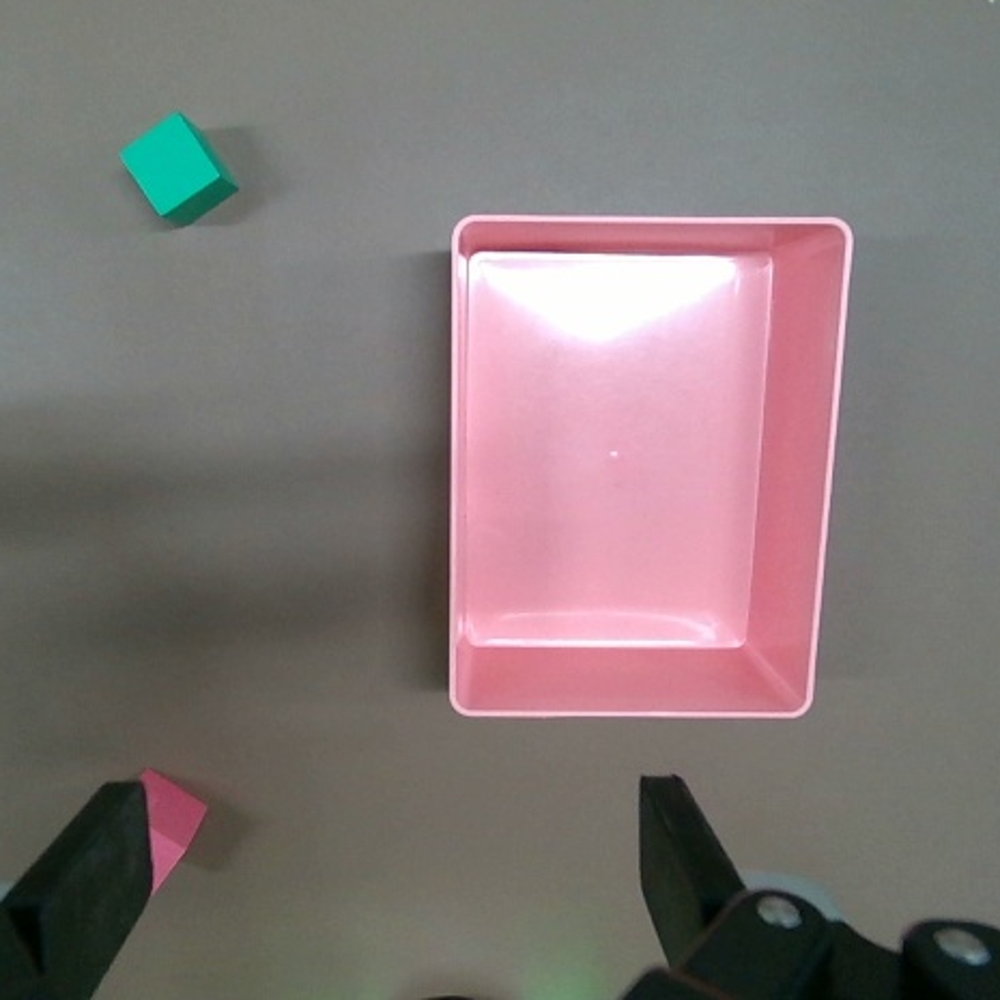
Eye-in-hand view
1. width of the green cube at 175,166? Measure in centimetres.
Roughly 5.5 cm.
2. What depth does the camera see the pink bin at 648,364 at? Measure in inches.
Roughly 24.0 in.
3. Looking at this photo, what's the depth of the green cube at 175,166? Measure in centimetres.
Roughly 53.9 cm.
